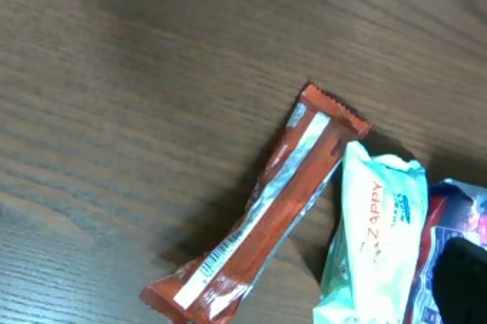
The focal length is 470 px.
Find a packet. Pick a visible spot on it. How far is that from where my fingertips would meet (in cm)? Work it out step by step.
Where the fingertips would meet: at (206, 263), depth ~ 9.5 cm
Packet: at (368, 274), depth ~ 26.3 cm
Forward = object depth - fingertip depth = 26.3 - 9.5 = 16.8 cm
Right of the fingertips ~ 9.1 cm
Down from the fingertips ~ 6.6 cm
Total distance = sqrt(forward**2 + right**2 + down**2) = sqrt(16.8**2 + 9.1**2 + 6.6**2) = 20.2 cm
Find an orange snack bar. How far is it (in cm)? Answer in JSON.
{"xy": [196, 296], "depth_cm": 25.4}
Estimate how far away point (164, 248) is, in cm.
29.0
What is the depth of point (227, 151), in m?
0.306
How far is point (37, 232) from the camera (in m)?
0.278
